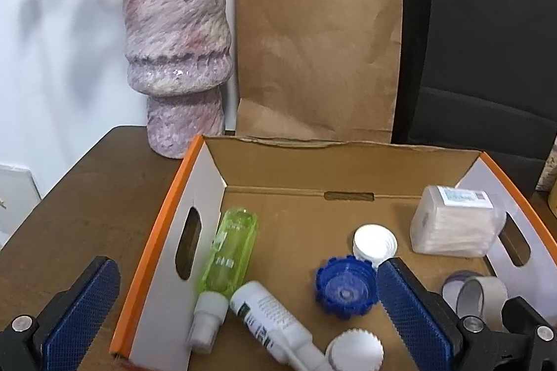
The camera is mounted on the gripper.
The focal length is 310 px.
- Image question: is the smooth white plastic bottle at pixel (275, 327) up or down from the green bottle at pixel (225, 269)?
A) down
B) up
- A) down
- which way does the cardboard box at pixel (311, 193) need to move to get to the green bottle at pixel (225, 269)? left or right?
A) left
B) right
- A) left
- Camera directions only: what left/right, up/down and forward/back move takes the blue cap at pixel (346, 289) to the green bottle at pixel (225, 269)?
A) right by 9 centimeters, then up by 2 centimeters, then forward by 0 centimeters
B) left by 9 centimeters, then up by 2 centimeters, then forward by 0 centimeters
- B) left by 9 centimeters, then up by 2 centimeters, then forward by 0 centimeters
- Tell me the move, in the camera's own directions (left/right, up/down, forward/back), that brings the smooth white plastic bottle at pixel (275, 327) to where the cardboard box at pixel (311, 193) is.
A) left by 5 centimeters, then up by 7 centimeters, then forward by 15 centimeters
B) right by 5 centimeters, then up by 7 centimeters, then forward by 15 centimeters
C) left by 5 centimeters, then down by 7 centimeters, then forward by 15 centimeters
D) right by 5 centimeters, then down by 7 centimeters, then forward by 15 centimeters
- B) right by 5 centimeters, then up by 7 centimeters, then forward by 15 centimeters
- Given a 5 centimeters finger opening, is the green bottle at pixel (225, 269) narrow enough?
A) Yes
B) No
- A) Yes
